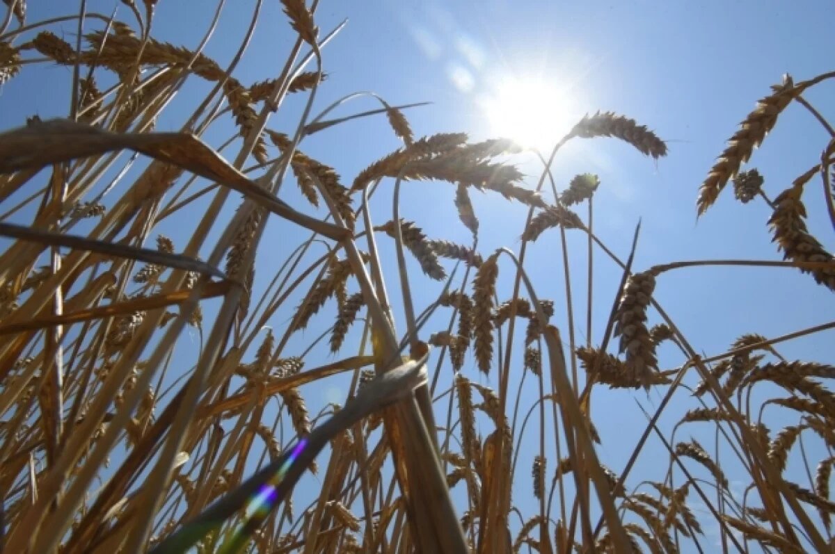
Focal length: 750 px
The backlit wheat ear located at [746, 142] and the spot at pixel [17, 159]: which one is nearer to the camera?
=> The spot at pixel [17, 159].
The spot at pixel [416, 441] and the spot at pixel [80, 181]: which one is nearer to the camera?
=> The spot at pixel [416, 441].
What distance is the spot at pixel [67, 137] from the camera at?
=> 6.5 in.
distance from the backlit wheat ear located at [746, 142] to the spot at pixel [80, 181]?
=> 12.7 in.
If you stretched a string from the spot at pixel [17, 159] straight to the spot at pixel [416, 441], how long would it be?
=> 4.4 in.
